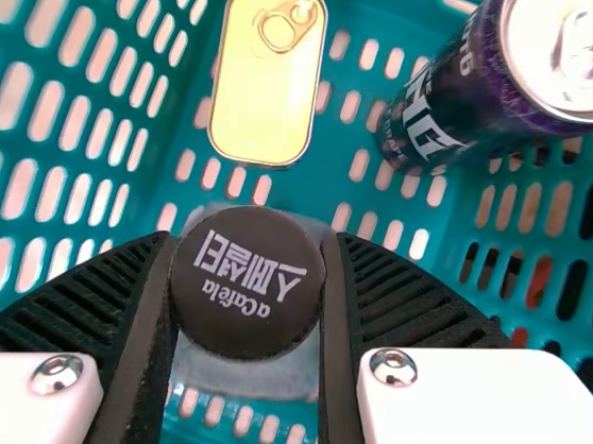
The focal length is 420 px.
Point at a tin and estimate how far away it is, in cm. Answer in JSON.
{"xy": [275, 19], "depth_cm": 22.8}
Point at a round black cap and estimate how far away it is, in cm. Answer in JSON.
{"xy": [247, 271], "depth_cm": 10.2}
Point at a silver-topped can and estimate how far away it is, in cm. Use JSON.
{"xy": [530, 70], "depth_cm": 12.5}
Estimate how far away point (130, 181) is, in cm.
24.3
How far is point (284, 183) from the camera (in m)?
0.28
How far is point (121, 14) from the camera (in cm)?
19.0
